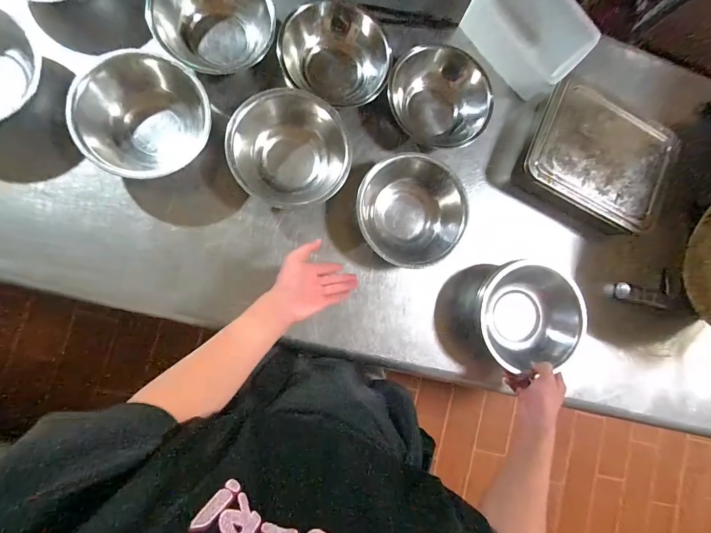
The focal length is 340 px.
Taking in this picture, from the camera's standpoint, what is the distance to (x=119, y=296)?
1.813ft

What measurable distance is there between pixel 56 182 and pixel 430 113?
2.151 ft

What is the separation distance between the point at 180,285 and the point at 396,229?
383 mm

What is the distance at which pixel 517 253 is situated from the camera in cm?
70.9

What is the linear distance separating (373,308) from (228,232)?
283mm

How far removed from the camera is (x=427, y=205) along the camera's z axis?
2.021 feet

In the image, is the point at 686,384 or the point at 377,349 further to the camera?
the point at 686,384

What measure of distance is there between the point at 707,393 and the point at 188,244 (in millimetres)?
1065

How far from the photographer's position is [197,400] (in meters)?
0.373

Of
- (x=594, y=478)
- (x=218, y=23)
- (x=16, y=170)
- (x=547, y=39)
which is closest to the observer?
(x=16, y=170)

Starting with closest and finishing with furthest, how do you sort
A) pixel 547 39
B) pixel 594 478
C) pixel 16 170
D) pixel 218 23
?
pixel 16 170 → pixel 218 23 → pixel 547 39 → pixel 594 478

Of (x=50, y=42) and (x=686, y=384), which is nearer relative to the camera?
(x=50, y=42)

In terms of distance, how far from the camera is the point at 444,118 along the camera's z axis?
0.669 metres

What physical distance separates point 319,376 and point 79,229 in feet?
1.473

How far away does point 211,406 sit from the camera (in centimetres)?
37.8

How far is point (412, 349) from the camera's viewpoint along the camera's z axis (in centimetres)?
62.4

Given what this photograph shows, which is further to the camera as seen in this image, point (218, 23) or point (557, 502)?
point (557, 502)

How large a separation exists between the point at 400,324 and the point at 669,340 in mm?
564

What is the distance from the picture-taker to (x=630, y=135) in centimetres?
63.2

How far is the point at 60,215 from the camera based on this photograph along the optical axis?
0.537 metres

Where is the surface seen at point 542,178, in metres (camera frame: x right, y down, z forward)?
(0.333, -0.157, 0.602)

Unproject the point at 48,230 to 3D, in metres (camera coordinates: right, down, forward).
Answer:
(-0.490, -0.058, 0.539)

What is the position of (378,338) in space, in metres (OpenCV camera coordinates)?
(0.041, 0.129, 0.608)
